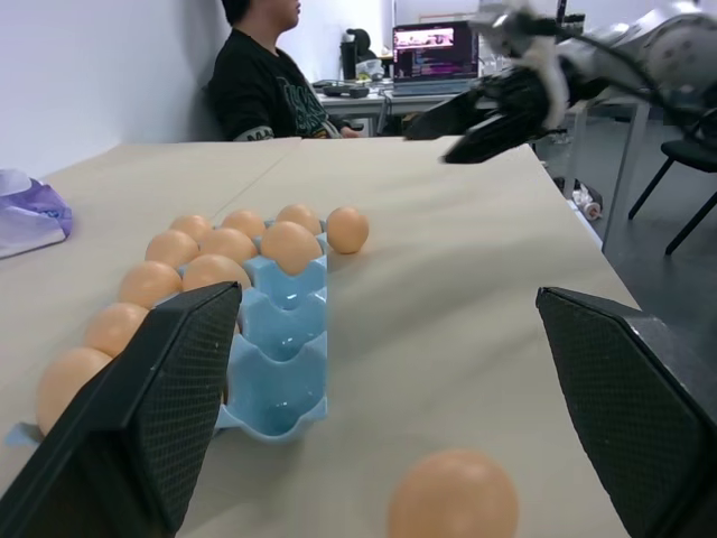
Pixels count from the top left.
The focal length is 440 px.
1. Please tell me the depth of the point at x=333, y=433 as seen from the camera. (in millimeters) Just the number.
212
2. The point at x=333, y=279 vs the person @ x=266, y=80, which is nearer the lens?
point at x=333, y=279
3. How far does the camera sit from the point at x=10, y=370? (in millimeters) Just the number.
283
